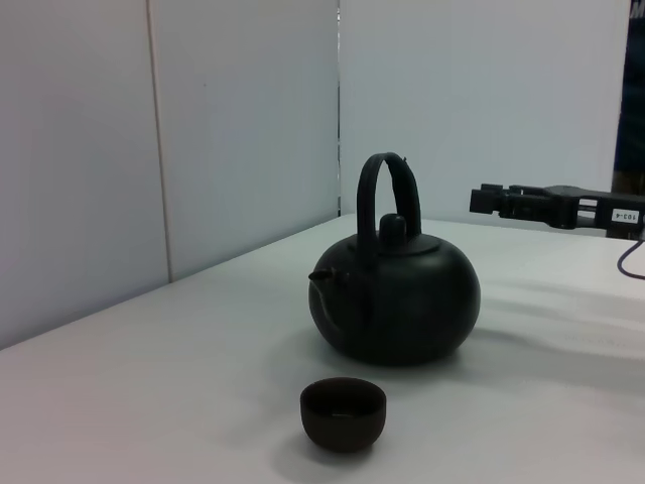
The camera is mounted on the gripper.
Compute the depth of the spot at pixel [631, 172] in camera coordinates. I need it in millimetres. 1376
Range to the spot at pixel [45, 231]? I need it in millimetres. 540
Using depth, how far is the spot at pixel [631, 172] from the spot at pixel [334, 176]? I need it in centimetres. 77.9
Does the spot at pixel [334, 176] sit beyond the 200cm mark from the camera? No.
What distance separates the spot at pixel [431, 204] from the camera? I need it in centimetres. 95.3
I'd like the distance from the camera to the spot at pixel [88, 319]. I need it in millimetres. 581
